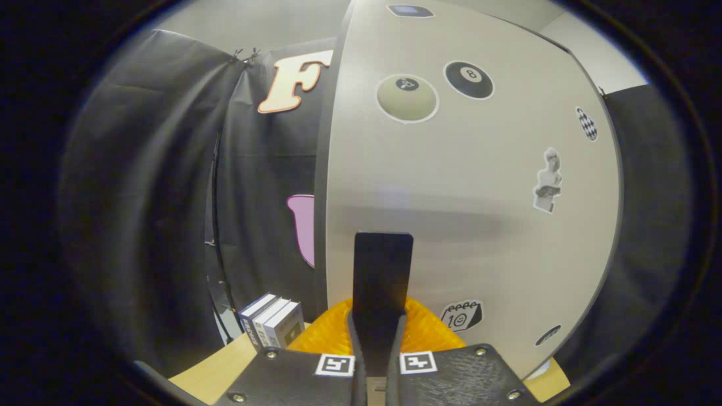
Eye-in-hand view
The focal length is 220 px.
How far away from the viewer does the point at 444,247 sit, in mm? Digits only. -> 129
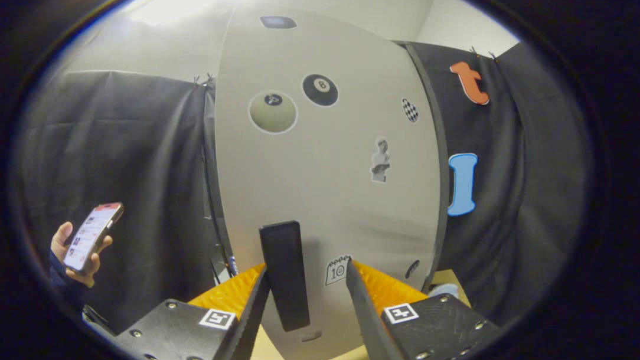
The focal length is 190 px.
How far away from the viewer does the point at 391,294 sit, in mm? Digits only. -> 87
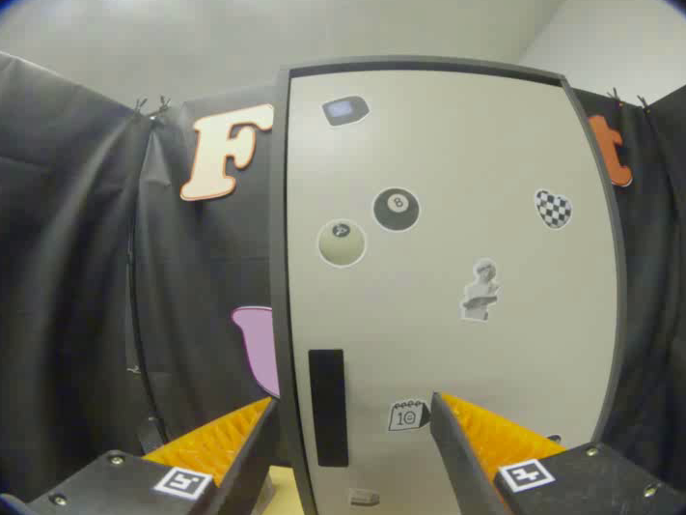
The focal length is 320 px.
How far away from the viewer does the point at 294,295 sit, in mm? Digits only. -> 248
